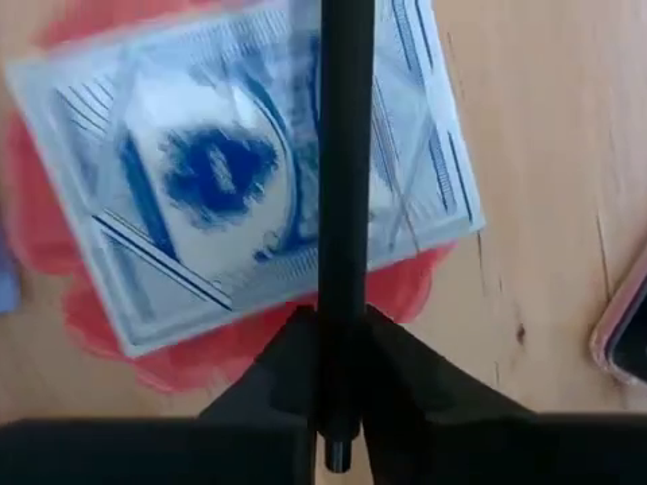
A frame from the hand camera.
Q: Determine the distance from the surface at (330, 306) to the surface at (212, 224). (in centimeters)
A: around 3.0 cm
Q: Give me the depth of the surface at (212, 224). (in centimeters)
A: around 9.1 cm
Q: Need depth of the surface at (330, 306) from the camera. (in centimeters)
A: around 9.2 cm
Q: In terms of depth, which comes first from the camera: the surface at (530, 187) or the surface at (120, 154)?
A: the surface at (120, 154)
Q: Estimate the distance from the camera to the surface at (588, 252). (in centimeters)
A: around 17.0 cm
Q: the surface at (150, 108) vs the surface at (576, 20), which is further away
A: the surface at (576, 20)
